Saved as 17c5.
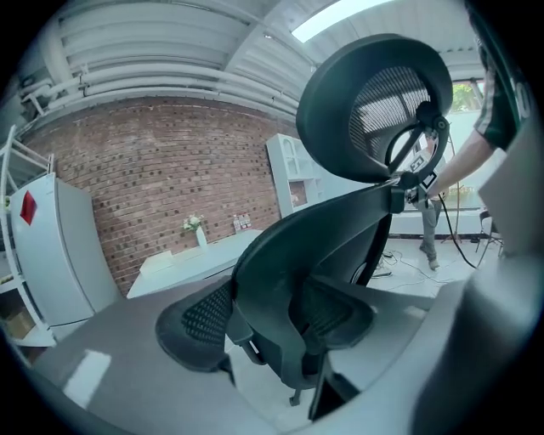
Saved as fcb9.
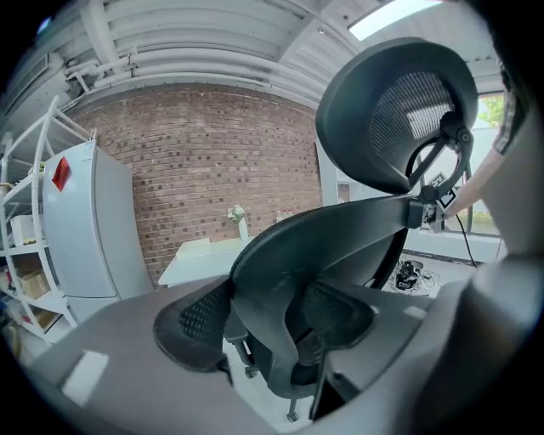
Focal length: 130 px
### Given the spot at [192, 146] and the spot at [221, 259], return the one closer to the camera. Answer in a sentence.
The spot at [221, 259] is nearer.

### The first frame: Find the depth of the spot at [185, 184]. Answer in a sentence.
The spot at [185, 184] sits about 1.15 m away.

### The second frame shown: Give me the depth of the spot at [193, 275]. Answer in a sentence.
The camera is 0.60 m from the spot at [193, 275].

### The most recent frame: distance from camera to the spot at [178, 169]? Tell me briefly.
About 0.98 m.

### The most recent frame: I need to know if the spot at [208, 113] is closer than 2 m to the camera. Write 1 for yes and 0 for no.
1

